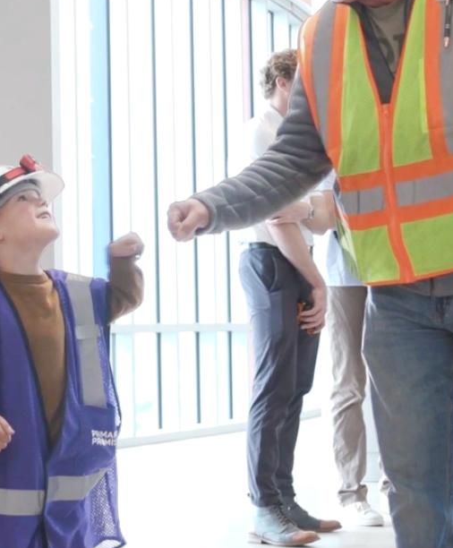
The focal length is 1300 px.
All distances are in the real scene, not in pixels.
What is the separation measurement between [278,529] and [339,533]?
0.29 metres

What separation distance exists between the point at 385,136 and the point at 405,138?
0.04 m

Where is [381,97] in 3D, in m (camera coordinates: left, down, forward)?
(-0.27, -0.31, 2.29)

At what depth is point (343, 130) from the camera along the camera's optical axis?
2343 millimetres

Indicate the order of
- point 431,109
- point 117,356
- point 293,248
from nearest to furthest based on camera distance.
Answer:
point 431,109 → point 293,248 → point 117,356

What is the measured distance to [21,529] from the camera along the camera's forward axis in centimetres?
240

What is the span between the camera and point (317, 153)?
2.56m

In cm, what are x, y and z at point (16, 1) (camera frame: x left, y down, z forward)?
(70, -91, 430)

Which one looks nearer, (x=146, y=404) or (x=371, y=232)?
(x=371, y=232)

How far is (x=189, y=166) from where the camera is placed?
11167mm

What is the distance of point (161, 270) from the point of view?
10.8m

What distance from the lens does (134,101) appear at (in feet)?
33.8

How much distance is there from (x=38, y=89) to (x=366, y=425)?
8.12 feet

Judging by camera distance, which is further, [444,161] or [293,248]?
[293,248]

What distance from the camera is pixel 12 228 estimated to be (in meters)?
2.50

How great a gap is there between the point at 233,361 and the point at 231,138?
204 cm

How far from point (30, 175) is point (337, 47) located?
0.65 metres

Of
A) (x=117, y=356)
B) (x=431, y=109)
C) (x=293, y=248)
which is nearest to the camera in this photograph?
(x=431, y=109)

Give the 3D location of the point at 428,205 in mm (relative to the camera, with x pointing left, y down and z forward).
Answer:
(-349, -118, 2244)

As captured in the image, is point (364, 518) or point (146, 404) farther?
point (146, 404)

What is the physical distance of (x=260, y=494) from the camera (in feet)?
14.3

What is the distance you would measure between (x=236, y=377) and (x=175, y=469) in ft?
15.4

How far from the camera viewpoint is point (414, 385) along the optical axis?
233 cm
